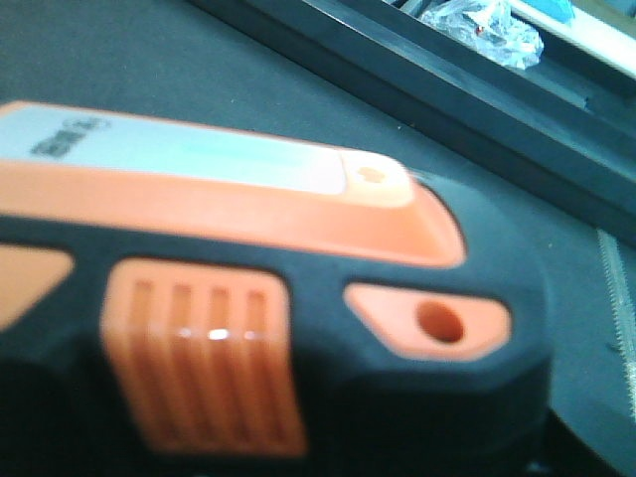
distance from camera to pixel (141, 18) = 65 cm
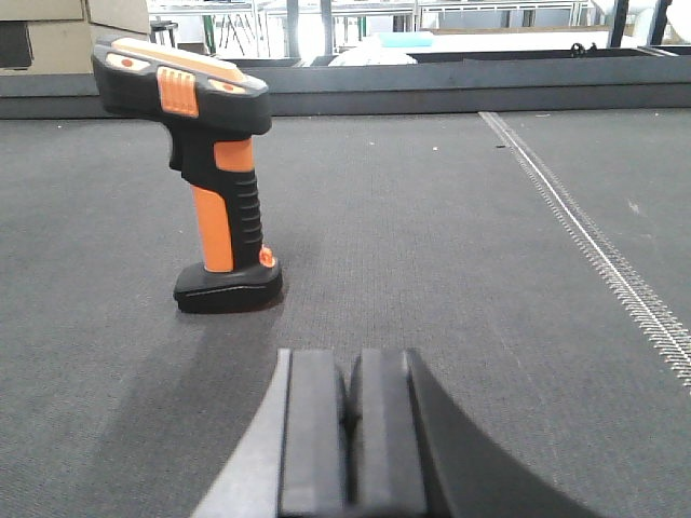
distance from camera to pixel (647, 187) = 59 cm
